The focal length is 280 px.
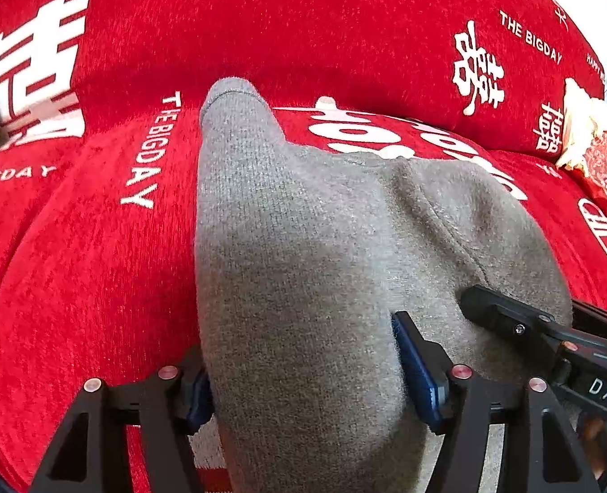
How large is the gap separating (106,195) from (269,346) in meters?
0.222

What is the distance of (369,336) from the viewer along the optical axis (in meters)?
0.085

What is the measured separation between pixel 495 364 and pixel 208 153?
0.162 meters

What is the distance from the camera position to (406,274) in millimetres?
127

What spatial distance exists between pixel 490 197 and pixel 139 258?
22.6 centimetres

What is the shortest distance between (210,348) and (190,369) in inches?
0.43

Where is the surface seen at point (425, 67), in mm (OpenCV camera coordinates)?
(207, -308, 366)

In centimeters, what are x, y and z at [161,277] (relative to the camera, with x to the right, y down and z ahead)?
(-8.9, 2.0, 15.6)

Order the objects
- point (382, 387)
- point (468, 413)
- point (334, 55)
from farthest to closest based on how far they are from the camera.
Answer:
point (334, 55)
point (382, 387)
point (468, 413)

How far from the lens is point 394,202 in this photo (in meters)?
0.152

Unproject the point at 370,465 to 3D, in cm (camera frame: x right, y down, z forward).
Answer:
(1.9, 6.6, 6.2)

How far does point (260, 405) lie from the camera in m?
0.067

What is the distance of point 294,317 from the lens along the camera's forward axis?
0.080 meters

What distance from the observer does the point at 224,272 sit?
0.274 ft

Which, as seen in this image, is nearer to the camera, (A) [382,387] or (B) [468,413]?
(B) [468,413]

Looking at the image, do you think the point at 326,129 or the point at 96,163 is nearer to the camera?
the point at 96,163

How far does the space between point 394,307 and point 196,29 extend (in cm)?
42.0

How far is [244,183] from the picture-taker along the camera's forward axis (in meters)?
0.097

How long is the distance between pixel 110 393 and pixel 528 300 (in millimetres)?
181

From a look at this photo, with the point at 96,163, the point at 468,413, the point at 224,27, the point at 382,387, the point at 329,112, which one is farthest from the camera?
the point at 329,112

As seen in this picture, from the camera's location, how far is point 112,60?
0.273m

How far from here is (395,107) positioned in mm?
427

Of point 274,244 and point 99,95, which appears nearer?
point 274,244
